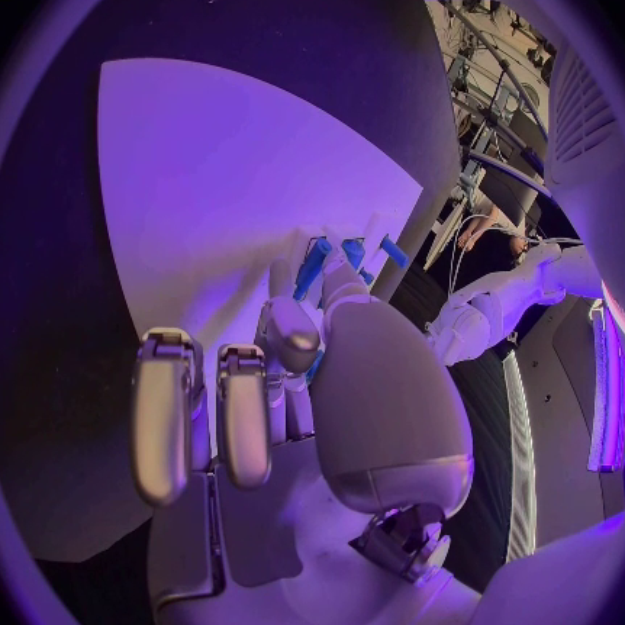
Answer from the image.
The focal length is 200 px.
The camera is separated from the point at [364, 132] by 12.2cm.
In camera coordinates, the point at [456, 168] has a depth of 40.4cm.
The point at [364, 132] and the point at [351, 147] are 1.7cm apart.
Of the point at [305, 205] and the point at [142, 305], the more remote from the camera is the point at [305, 205].
